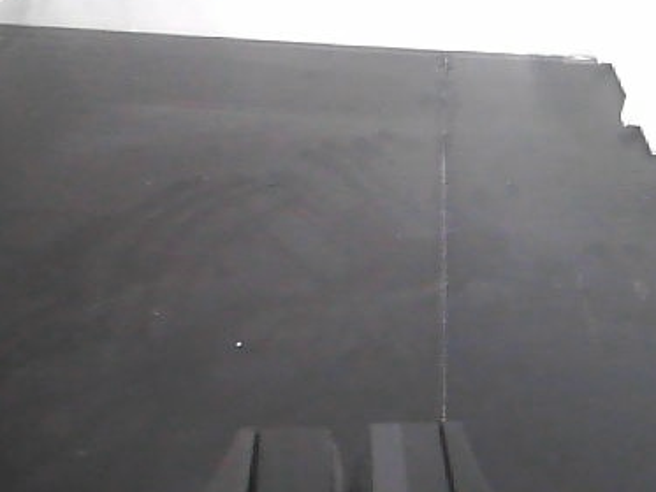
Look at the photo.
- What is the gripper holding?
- Nothing
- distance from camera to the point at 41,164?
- 21.6 inches
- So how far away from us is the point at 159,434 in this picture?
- 13.4 inches
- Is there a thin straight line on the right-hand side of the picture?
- Yes, there is
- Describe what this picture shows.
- A gripper's two fingers reach in from the bottom edge over a bare, dark surface with a thin pale line running across it and a bright white area beyond.
